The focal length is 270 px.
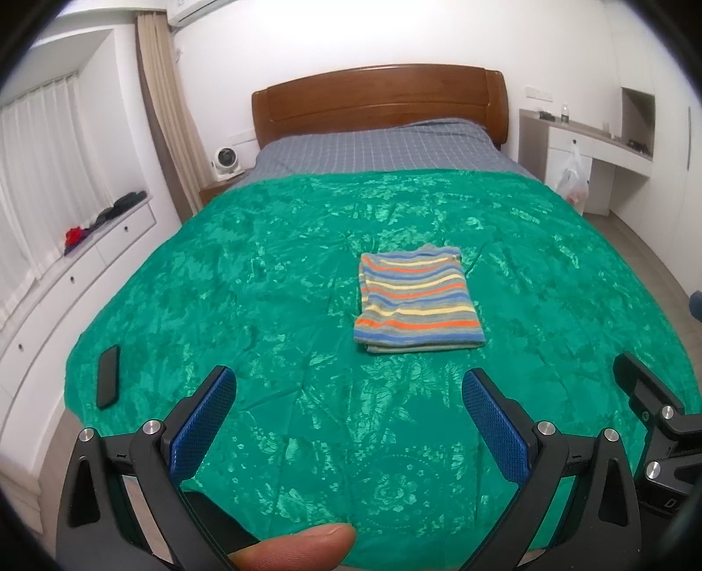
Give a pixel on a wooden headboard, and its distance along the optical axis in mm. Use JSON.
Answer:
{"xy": [377, 98], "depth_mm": 1443}

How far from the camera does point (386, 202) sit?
2.625 feet

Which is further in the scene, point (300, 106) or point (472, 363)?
point (300, 106)

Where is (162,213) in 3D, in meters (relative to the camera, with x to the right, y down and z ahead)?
(-1.546, -0.651, 1.805)

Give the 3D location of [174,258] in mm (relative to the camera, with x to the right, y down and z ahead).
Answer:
(-536, -100, 709)

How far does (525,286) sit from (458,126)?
4.561 ft

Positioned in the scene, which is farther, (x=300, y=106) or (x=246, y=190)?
(x=300, y=106)

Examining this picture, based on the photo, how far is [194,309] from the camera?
51.8 centimetres

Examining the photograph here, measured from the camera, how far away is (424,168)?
104.0 centimetres

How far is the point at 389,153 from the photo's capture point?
50.39 inches

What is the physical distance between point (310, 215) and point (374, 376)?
0.58 meters

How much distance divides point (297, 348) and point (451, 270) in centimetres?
29.6

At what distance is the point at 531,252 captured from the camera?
513mm

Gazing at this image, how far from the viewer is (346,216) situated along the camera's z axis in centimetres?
75.1

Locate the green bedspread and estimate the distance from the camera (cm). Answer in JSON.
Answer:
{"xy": [272, 286], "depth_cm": 53.9}

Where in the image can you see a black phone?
(108, 375)

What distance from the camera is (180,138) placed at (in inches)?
64.77

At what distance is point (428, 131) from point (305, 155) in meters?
0.75

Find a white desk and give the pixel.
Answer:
[583, 144]

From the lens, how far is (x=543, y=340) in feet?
1.11

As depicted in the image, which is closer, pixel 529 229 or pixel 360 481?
pixel 360 481

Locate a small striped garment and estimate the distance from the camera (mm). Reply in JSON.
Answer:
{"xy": [417, 303], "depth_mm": 416}
